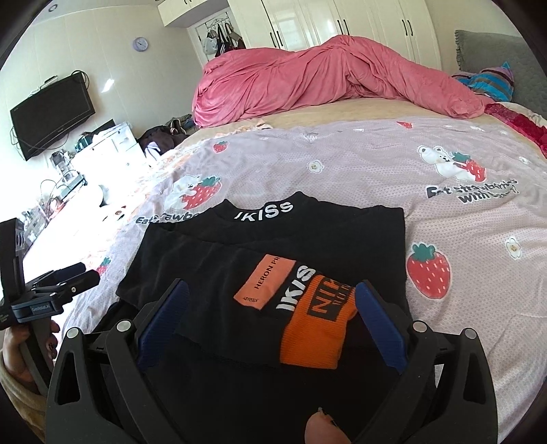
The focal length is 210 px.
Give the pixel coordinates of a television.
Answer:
[51,116]

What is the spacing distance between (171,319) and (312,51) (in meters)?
1.263

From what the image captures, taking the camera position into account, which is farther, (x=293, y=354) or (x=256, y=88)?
(x=256, y=88)

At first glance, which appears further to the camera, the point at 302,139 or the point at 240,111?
the point at 240,111

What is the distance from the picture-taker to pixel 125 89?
4.680 feet

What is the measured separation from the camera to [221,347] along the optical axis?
0.166m

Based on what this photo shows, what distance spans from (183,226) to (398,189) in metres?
0.360

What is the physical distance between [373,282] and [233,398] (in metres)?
0.164

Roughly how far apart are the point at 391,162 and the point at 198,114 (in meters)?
1.326

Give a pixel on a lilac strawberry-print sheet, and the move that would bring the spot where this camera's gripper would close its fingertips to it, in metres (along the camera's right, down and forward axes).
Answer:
[444,212], offset (0.237, -0.053, 0.087)

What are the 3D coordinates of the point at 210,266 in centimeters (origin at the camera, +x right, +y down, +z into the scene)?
(-7.7, 5.3, 25.2)

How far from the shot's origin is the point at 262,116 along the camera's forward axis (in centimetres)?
102.0

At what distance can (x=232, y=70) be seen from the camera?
40.09 inches

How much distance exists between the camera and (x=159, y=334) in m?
0.071

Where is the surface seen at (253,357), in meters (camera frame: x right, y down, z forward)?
(-0.016, 0.114, 0.153)

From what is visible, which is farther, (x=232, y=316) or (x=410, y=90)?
(x=410, y=90)

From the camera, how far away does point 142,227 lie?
0.408 metres

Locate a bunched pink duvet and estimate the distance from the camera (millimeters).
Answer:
(325, 79), 860 millimeters

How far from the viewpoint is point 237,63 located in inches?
39.61

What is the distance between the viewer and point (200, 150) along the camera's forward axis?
0.670 m

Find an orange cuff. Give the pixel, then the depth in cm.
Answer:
(315, 331), 15.7 cm
